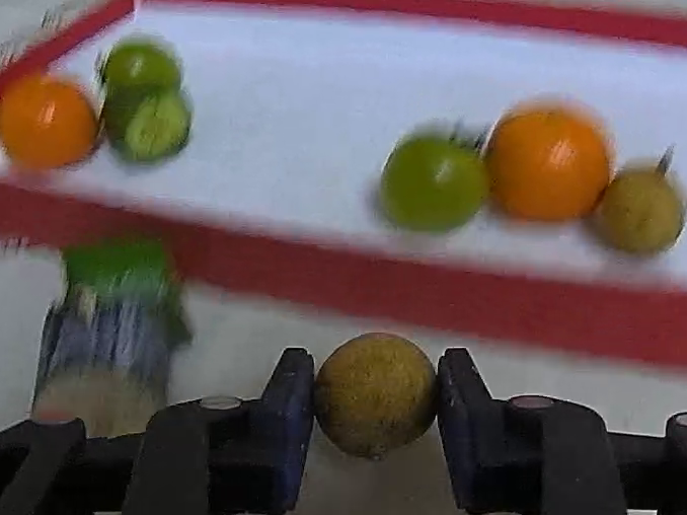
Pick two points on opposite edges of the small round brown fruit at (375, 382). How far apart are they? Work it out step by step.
Real size ≈ 2.1 cm
Endpoints: (375, 333), (375, 459)
Size in the image = 459 - 333 = 126 px
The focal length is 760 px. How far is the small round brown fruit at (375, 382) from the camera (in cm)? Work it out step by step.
Depth = focal length · real size / size in the image = 760 · 2.1 / 126 = 12.7 cm
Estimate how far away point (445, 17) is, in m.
0.343
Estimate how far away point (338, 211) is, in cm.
25.5
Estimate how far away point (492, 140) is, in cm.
23.8
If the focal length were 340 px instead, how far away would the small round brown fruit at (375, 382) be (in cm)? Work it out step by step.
Depth = focal length · real size / size in the image = 340 · 2.1 / 126 = 5.7 cm
